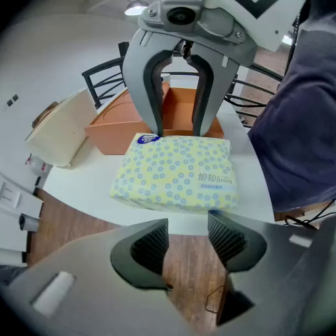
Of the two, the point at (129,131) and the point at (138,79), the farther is the point at (129,131).
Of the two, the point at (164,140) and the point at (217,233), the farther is the point at (164,140).
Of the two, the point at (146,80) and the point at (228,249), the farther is the point at (146,80).
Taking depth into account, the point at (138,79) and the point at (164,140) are 64 mm apart.
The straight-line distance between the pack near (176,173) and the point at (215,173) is 36 mm.
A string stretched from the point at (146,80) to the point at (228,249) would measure 149 mm.
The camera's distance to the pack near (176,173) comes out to 90 mm.
